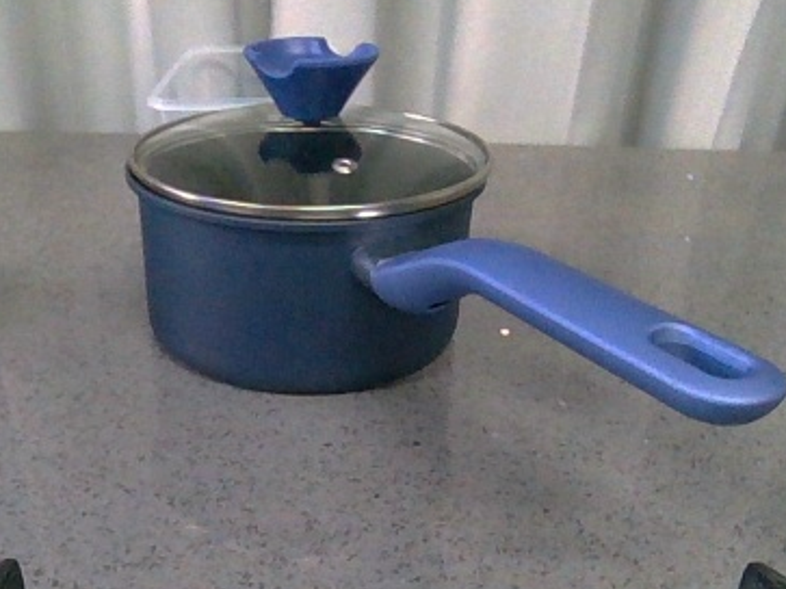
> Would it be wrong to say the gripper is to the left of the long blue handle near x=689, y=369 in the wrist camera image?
no
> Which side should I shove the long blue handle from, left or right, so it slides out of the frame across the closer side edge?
left
